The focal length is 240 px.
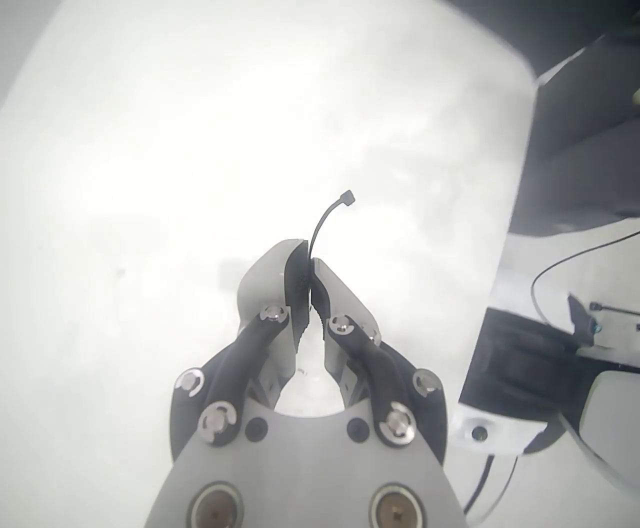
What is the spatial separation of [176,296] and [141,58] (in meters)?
0.249

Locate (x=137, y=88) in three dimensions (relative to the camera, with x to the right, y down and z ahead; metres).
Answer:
(-0.176, -0.179, 0.229)

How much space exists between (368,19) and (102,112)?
1.057 ft

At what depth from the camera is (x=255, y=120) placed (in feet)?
0.831

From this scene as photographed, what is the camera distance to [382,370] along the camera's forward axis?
0.073 meters

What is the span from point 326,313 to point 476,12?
0.760 metres

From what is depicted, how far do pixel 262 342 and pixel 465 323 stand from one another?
0.313 meters

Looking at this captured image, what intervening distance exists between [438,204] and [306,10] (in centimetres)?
28.0

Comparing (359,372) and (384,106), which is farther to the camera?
(384,106)

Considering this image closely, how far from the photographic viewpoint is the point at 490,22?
45.1 centimetres

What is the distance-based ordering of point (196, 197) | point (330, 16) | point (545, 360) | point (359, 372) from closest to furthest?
point (359, 372), point (196, 197), point (330, 16), point (545, 360)

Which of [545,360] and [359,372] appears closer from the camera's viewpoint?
[359,372]

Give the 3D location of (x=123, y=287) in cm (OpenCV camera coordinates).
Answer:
(-18.1, 2.3, 22.6)

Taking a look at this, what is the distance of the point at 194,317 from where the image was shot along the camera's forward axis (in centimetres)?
23.9

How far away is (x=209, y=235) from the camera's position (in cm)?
24.3

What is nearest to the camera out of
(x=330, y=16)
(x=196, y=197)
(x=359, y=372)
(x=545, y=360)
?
(x=359, y=372)

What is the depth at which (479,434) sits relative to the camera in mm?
647

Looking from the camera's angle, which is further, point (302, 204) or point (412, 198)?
point (412, 198)

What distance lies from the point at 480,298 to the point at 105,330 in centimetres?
42.9

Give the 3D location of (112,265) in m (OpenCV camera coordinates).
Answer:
(-0.191, 0.002, 0.224)

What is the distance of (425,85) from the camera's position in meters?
0.292

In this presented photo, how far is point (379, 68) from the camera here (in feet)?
0.920

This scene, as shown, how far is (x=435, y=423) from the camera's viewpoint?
0.213 ft
